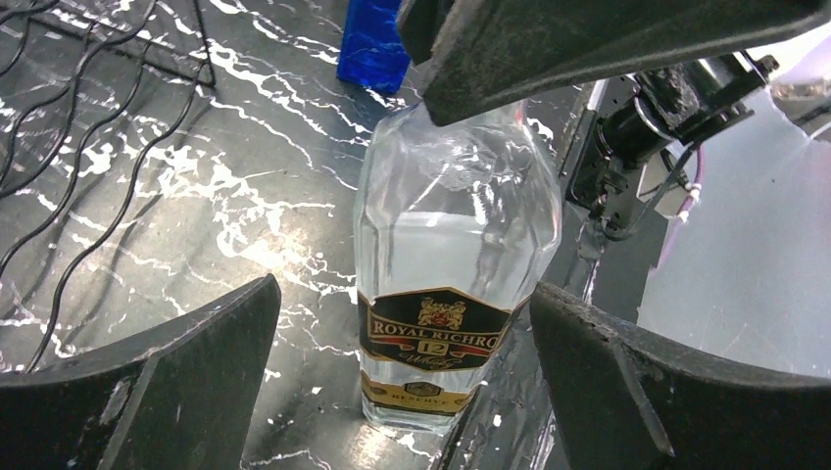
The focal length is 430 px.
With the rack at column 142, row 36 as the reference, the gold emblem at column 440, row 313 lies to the right in the picture.
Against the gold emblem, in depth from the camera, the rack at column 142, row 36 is farther.
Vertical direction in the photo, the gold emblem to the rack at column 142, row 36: up.
